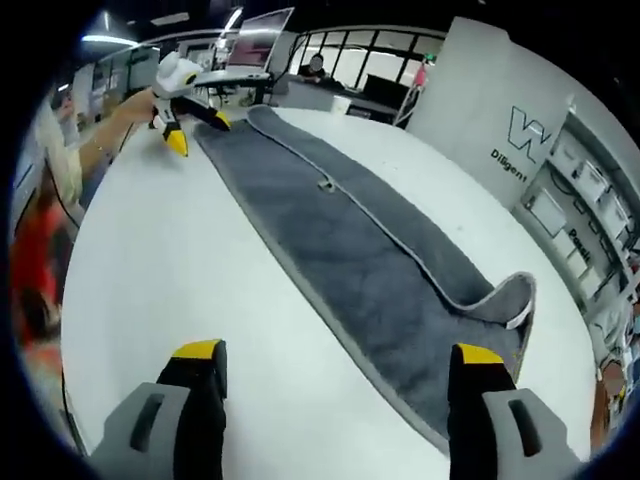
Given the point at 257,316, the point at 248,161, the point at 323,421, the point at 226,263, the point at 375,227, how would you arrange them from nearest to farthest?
1. the point at 323,421
2. the point at 257,316
3. the point at 226,263
4. the point at 375,227
5. the point at 248,161

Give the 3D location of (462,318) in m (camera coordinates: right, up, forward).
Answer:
(0.147, -0.077, 0.196)

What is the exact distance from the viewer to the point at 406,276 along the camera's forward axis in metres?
0.212

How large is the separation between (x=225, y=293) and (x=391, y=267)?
16.2cm

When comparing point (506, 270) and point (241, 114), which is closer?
point (506, 270)

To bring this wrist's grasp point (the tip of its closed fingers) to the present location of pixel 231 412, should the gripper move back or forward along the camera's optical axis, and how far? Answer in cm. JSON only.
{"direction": "back", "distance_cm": 3.1}

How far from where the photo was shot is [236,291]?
6.34 inches

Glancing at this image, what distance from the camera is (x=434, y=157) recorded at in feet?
2.388

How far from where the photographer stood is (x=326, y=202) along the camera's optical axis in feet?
0.889

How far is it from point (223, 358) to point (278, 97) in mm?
4782

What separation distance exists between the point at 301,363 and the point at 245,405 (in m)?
0.053

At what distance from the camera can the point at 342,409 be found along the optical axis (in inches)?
4.68

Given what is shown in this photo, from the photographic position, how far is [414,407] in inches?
4.74

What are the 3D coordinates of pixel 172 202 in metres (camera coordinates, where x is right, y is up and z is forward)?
(-0.197, 0.058, 0.205)

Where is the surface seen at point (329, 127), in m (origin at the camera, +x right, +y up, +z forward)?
(-0.006, 0.364, 0.560)

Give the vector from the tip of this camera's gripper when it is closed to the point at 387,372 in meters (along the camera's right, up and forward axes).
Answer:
(0.031, -0.038, 0.010)

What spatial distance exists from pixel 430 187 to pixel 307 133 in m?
0.311

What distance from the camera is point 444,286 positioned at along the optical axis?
0.714 feet

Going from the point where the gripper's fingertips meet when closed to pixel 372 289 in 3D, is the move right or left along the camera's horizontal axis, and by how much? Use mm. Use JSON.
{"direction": "right", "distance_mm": 26}

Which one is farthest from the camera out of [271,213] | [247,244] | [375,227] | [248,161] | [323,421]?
[248,161]

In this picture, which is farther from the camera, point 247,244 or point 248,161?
point 248,161

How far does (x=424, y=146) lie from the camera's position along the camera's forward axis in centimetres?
83.2

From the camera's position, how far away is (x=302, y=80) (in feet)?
7.235

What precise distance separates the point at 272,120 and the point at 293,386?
1.764 ft

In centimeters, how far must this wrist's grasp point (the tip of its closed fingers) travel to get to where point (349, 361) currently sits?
3.7

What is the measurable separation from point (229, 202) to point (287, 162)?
5.34 inches

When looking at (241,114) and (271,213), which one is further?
(241,114)
